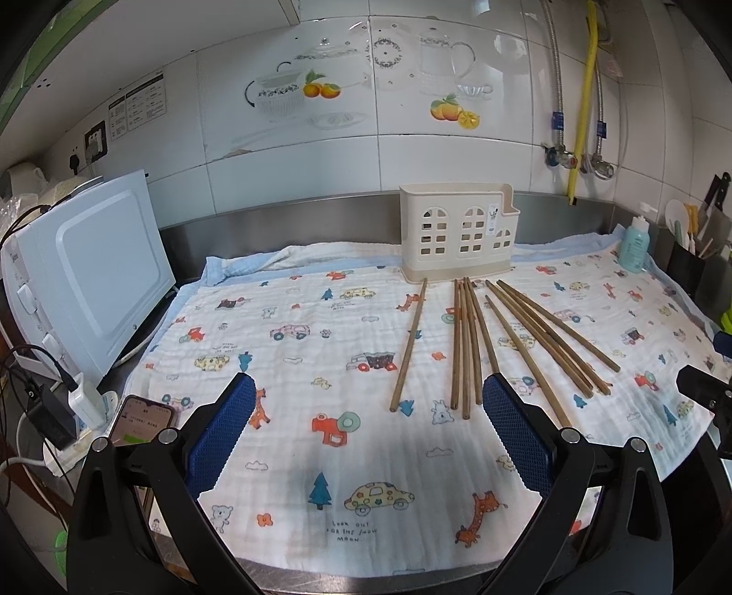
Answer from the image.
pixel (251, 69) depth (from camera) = 14 inches
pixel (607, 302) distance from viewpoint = 14 inches
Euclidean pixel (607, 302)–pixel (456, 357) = 12 inches
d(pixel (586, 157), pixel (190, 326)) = 34 inches
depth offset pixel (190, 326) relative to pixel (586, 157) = -3 inches
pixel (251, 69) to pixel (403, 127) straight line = 12 inches
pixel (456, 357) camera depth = 11 inches
